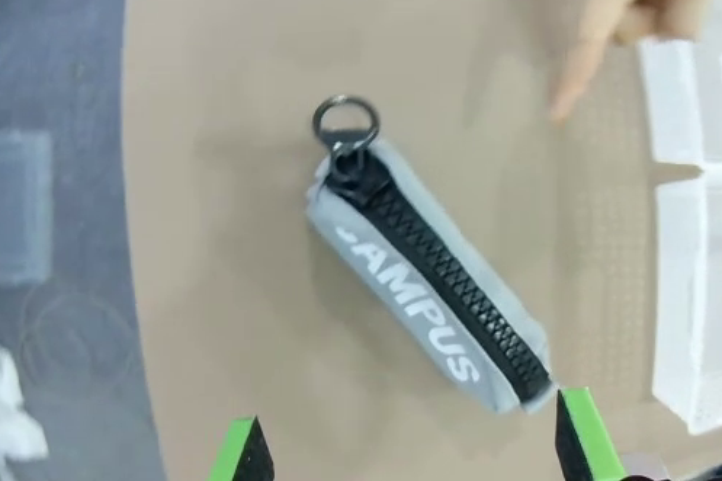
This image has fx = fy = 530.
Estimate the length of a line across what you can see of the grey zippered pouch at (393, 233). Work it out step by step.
Actual size ≈ 23.5 cm
Edges: (310, 123), (527, 410)
Apparent size = sqrt((527 - 310)^2 + (410 - 123)^2) = 360 px
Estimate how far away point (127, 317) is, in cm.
125.3
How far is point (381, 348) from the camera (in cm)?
40.1
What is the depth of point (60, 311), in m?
1.22
